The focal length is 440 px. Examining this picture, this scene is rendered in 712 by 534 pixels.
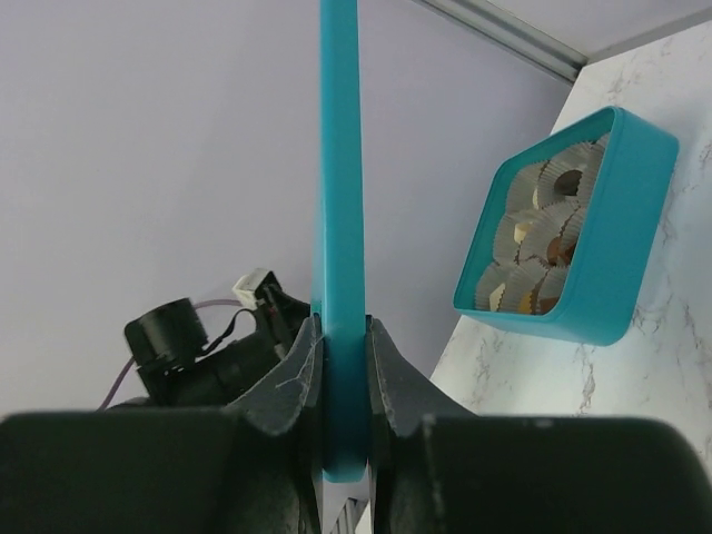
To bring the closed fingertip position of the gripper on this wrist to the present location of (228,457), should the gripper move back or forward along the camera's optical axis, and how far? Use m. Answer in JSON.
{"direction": "back", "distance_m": 0.111}

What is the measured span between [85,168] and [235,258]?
0.220 metres

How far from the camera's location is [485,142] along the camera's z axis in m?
0.596

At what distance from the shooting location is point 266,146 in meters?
0.572

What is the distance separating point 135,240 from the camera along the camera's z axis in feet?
1.909

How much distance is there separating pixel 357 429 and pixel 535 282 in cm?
32.8

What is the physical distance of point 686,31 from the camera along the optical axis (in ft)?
1.236

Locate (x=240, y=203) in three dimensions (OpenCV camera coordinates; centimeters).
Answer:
(-15.2, -8.8, 58.5)

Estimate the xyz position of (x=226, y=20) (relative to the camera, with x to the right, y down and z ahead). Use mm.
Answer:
(-157, -305, 531)

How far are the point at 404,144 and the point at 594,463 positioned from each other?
0.588m

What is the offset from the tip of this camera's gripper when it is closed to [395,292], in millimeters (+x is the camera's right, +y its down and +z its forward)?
(62, 14, 484)

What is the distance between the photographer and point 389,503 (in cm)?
6.3

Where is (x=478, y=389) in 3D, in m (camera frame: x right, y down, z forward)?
(0.136, 0.133, 0.473)

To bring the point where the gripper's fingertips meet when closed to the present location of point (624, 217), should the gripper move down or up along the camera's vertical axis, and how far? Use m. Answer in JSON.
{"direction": "up", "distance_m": 0.058}

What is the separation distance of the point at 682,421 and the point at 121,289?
2.032ft

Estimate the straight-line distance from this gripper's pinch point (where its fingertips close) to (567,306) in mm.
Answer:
225

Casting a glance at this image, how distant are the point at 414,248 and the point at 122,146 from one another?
0.409 metres

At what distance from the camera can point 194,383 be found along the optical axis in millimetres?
419

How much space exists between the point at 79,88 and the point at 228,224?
242mm

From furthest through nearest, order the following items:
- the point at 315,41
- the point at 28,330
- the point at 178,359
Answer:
the point at 28,330
the point at 315,41
the point at 178,359

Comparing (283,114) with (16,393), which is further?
(16,393)

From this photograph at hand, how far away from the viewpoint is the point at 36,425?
3.3 cm

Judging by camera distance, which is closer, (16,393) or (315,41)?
(315,41)

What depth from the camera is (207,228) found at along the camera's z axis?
58.9 cm

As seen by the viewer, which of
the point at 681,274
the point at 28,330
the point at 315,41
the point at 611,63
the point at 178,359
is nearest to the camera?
the point at 681,274

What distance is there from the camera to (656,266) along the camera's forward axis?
31.4 centimetres

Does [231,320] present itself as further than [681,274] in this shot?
Yes
